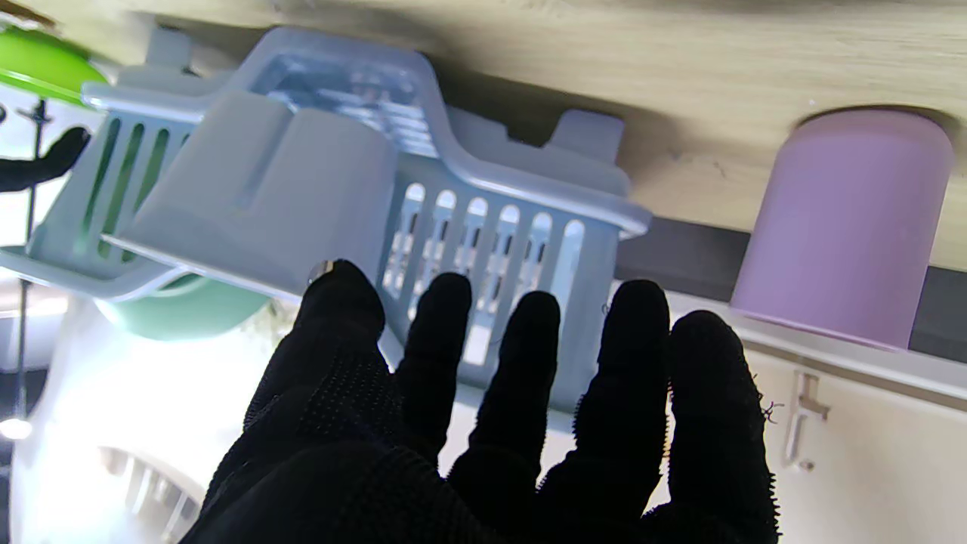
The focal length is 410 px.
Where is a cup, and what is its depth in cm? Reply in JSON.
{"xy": [842, 227], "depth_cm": 18.0}
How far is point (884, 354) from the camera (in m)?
0.454
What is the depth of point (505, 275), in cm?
25.3
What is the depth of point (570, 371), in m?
0.246
